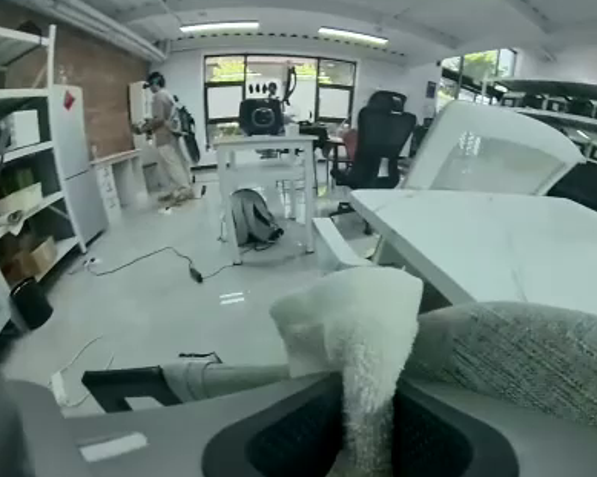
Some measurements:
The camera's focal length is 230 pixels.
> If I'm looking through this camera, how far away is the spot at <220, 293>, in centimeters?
approximately 134.5 cm
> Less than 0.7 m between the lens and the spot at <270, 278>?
nope
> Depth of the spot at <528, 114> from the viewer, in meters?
approximately 1.742 m
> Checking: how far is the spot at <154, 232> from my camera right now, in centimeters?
approximately 225.7 cm
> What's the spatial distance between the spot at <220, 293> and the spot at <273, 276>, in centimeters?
approximately 32.9 cm
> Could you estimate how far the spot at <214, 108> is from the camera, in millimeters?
approximately 5272 mm
